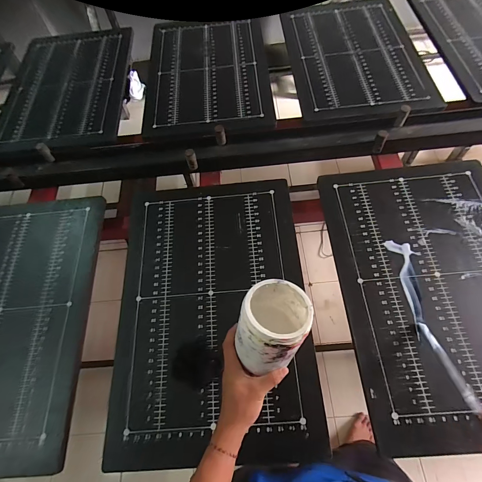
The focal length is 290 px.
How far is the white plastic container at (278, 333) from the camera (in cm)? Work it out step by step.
Endpoints: (270, 279), (270, 372)
True span ≈ 14.7 cm
Apparent span = 372 - 279 = 93 px
Distance = focal length · true span / apparent span = 290 · 14.7 / 93 = 45.8 cm
